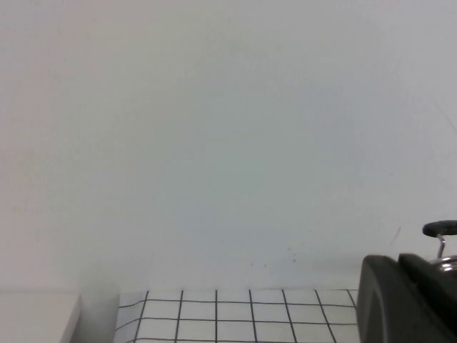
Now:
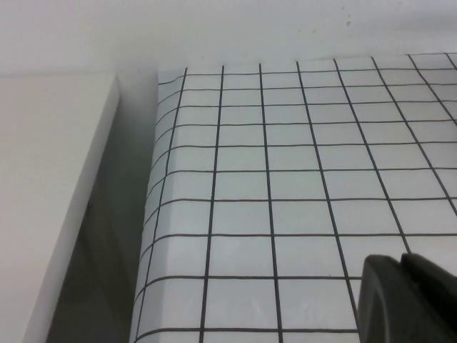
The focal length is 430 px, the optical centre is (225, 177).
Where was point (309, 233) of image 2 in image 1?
out of view
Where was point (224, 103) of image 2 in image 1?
[180, 332]
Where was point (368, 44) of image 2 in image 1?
[310, 277]
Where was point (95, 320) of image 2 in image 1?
out of view
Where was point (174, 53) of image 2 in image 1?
[138, 277]
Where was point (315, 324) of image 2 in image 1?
out of view
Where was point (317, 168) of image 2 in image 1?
out of view
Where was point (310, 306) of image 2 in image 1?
out of view
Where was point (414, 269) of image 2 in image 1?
on the gripper
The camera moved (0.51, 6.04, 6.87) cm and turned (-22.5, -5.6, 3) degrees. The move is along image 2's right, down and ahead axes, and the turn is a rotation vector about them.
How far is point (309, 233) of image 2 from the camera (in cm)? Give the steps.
In image 1: out of view, so can't triangulate
Estimated depth ≈ 34.1 cm
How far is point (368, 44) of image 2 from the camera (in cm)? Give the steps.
In image 1: (310, 277)
Lens distortion: small
Without the rotation = (310, 277) rotated by (22.5, 5.6, -3) degrees = (355, 100)
Shift in y = 100 − 44 = 56 px
Pixels from centre = 100 − 177 = -77 px
Depth = (focal length × move down − pixels from centre × move ahead) ÷ shift = (430 × 6.04 − (-77) × 6.87) ÷ 56 = (2597.2 − (-528.99)) ÷ 56 = 3126.19 ÷ 56 = 55.8 cm
